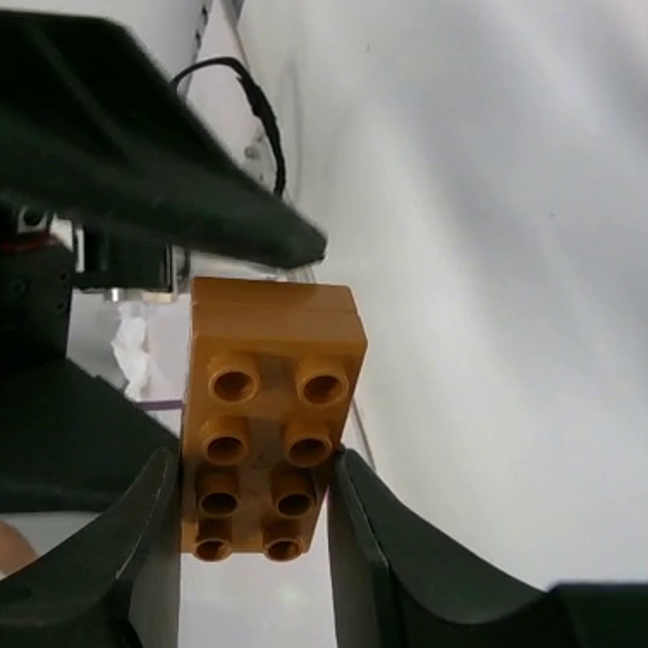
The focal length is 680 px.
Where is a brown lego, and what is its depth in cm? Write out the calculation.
Pixel: (277, 346)
Opposite edges: (185, 416), (343, 428)
Size in the image = √((343 − 185)² + (428 − 416)²) = 158 px
Real size ≈ 3.1 cm
Depth = focal length × real size ÷ size in the image = 680 × 3.1 ÷ 158 = 13.3 cm
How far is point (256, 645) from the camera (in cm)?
62.2
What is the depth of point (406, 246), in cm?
39.1
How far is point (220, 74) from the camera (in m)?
0.657
